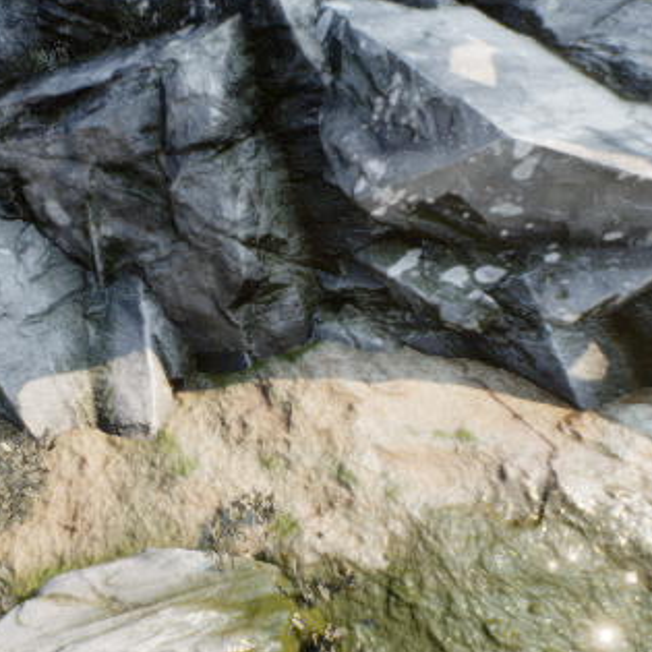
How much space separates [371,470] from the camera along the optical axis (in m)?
8.84

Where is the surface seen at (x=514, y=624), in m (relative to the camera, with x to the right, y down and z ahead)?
(2.00, 3.28, 7.63)

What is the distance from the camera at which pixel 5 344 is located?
903 cm

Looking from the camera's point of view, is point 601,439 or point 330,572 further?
point 601,439

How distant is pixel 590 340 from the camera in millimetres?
10196

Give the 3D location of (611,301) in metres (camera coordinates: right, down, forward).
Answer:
(3.81, -0.33, 9.84)

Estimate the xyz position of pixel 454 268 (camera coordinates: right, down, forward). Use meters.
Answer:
(1.81, -0.84, 10.23)

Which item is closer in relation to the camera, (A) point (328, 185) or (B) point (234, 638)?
(B) point (234, 638)

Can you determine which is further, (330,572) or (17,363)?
(17,363)

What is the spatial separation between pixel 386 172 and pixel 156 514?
544cm

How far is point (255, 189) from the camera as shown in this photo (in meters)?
9.10

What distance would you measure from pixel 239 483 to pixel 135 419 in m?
1.85

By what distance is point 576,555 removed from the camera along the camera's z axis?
828 cm

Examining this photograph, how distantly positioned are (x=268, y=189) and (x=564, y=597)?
6.20 metres

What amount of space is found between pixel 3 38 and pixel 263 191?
4.32m

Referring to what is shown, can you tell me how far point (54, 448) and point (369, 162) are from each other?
5.91 metres

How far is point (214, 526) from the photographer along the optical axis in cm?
800

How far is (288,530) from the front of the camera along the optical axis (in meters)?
8.17

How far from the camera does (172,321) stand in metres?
9.83

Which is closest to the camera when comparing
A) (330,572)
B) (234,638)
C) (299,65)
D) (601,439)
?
(234,638)

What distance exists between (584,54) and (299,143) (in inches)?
165

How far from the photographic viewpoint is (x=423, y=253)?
10293 millimetres

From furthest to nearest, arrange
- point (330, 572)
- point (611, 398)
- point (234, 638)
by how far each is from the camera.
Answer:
1. point (611, 398)
2. point (330, 572)
3. point (234, 638)
